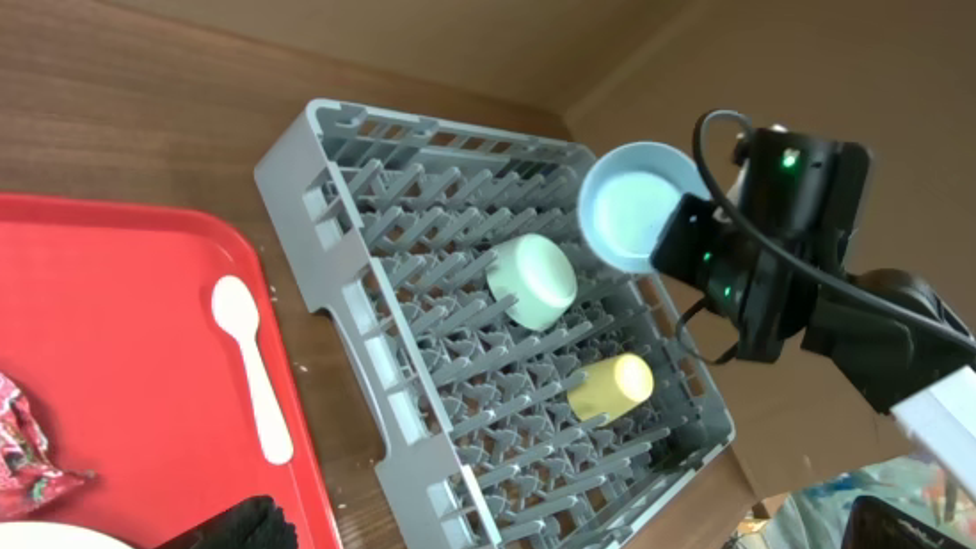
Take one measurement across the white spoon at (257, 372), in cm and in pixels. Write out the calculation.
Real size ~ 15.8 cm
Edge pixels: (223, 278), (289, 460)
Size in pixels = sqrt((289 - 223)**2 + (460 - 278)**2) = 194 px
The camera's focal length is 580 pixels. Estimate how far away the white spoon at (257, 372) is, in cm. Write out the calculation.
Depth = focal length * real size / size in pixels = 580 * 15.8 / 194 = 47.2 cm
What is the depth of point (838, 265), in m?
0.34
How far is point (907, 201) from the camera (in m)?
0.81
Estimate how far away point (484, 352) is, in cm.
65.1
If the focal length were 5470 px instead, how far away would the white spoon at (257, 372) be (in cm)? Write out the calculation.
Depth = focal length * real size / size in pixels = 5470 * 15.8 / 194 = 445.5 cm
